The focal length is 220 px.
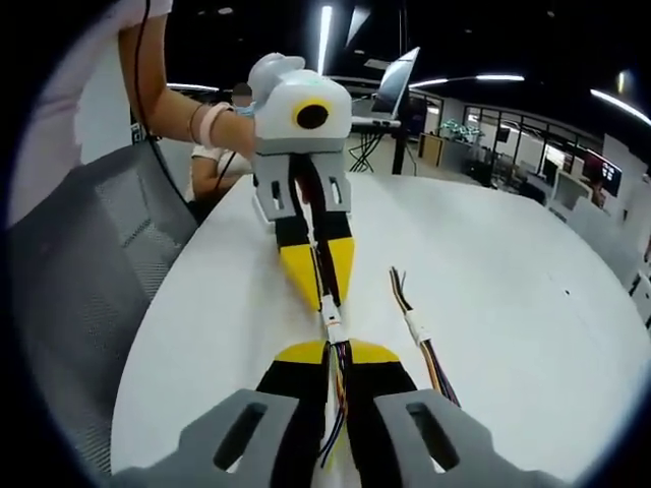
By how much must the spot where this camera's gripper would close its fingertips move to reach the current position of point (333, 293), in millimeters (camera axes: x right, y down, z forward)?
(-11, -19, 27)

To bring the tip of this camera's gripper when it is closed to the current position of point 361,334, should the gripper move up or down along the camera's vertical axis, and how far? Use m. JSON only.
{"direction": "down", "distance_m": 0.020}

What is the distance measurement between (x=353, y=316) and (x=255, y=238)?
17.0 centimetres

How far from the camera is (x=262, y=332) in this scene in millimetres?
161

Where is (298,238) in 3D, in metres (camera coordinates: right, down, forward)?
(-0.024, -0.004, 0.149)

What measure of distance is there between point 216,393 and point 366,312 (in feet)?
0.48

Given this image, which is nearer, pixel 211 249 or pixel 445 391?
pixel 445 391

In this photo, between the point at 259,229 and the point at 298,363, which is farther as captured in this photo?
the point at 259,229

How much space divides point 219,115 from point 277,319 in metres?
0.25

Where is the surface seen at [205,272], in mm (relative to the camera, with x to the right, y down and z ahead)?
(-145, 33, 213)

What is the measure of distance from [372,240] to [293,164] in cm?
15.7

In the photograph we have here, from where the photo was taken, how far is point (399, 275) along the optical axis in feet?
0.76

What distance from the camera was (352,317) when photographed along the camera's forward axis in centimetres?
18.1

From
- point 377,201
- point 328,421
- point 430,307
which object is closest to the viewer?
point 328,421

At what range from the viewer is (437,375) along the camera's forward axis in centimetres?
12.9

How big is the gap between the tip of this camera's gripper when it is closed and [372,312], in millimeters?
65

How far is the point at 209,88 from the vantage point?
12.134ft

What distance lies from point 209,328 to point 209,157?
0.67 m

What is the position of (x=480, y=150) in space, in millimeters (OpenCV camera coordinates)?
(3396, -2141, 3696)

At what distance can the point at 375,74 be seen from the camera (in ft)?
13.66

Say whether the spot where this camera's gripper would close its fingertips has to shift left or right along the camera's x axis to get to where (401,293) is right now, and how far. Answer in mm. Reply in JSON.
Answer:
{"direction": "right", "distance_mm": 58}

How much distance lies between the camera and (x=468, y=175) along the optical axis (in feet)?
12.82

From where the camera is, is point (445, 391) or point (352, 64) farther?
point (352, 64)

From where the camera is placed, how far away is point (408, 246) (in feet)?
0.92

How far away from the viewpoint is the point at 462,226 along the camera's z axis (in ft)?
1.12

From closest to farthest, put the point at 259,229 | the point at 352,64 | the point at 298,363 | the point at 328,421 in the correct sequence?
the point at 298,363, the point at 328,421, the point at 259,229, the point at 352,64

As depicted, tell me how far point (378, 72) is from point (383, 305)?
5973mm
